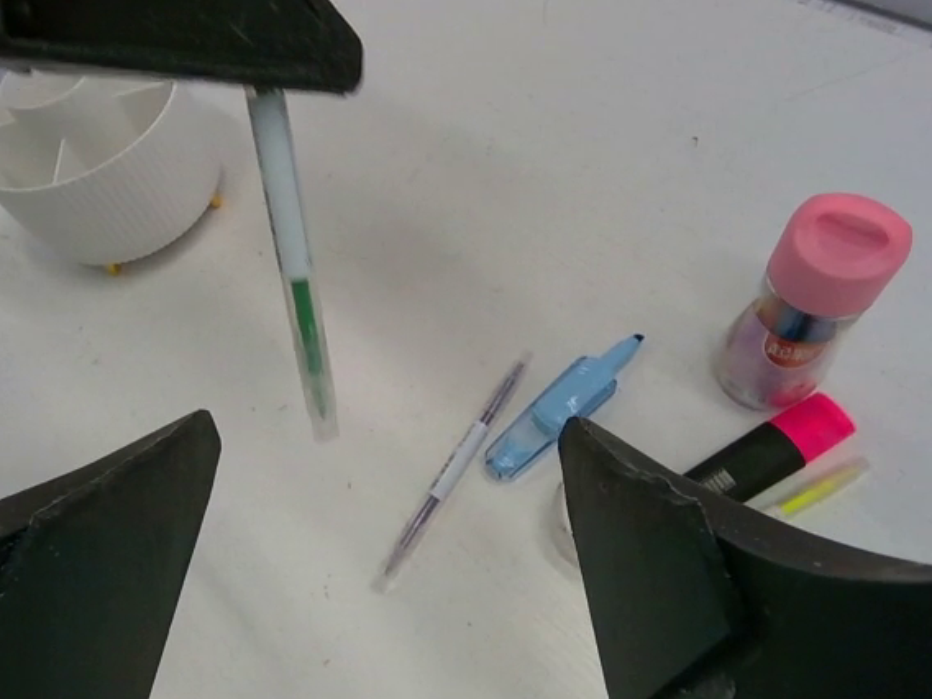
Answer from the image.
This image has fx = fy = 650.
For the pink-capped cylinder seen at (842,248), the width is 4.1 centimetres.
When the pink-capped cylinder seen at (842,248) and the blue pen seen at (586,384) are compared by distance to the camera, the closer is the pink-capped cylinder.
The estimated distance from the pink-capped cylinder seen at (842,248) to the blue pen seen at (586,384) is 14.0 centimetres.
